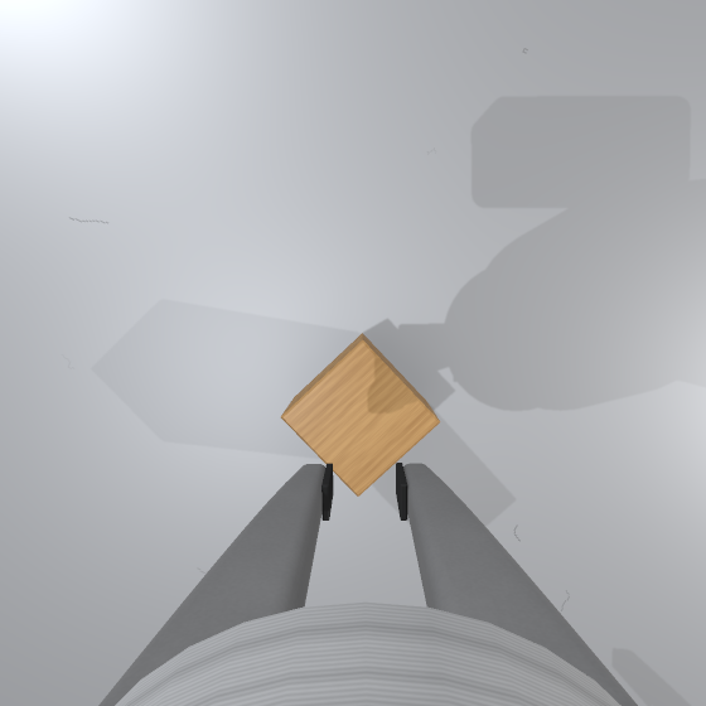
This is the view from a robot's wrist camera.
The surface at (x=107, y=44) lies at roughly 267 millimetres from the camera.
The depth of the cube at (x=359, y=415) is 233 millimetres.
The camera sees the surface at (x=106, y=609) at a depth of 298 millimetres.
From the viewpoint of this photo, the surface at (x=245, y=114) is 269 millimetres away.
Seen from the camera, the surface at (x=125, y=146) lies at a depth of 272 millimetres.
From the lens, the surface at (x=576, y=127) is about 268 millimetres away.
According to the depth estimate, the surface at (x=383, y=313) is 279 millimetres from the camera.
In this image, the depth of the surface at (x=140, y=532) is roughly 293 millimetres.
